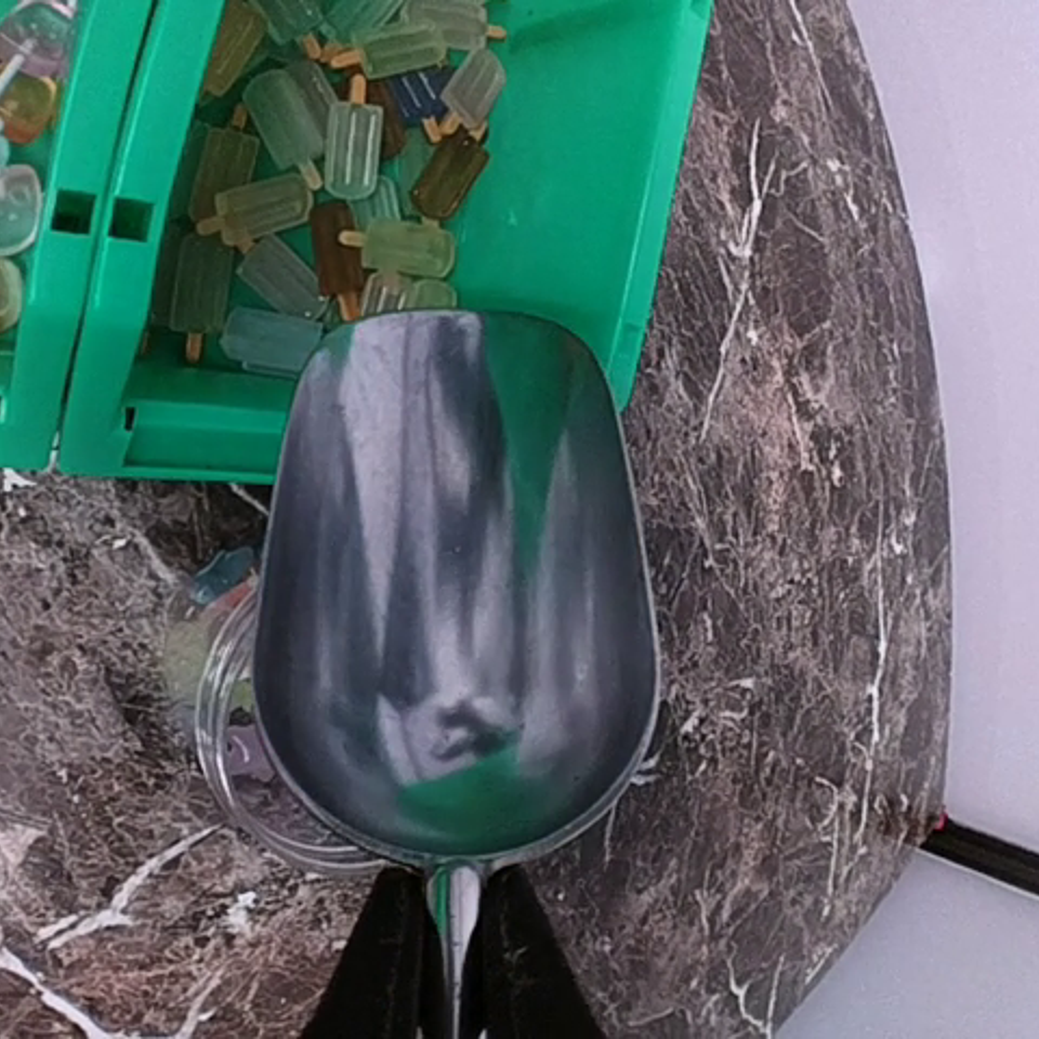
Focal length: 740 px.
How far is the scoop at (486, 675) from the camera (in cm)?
10.7
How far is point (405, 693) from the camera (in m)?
0.100
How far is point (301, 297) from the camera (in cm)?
19.4
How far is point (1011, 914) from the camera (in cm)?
52.1
